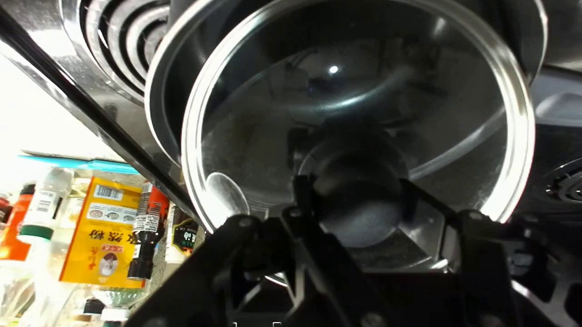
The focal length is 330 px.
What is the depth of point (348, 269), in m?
0.09
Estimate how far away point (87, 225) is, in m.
0.54
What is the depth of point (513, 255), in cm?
11.3
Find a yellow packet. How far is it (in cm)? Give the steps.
Location: (100, 255)
Edges: (100, 284), (112, 181)
Span in the image = sqrt((112 - 100)**2 + (284 - 181)**2) = 104 px
Physical span ~ 16.7 cm
Distance = focal length * physical span / span in the image = 330 * 16.7 / 104 = 53.0 cm
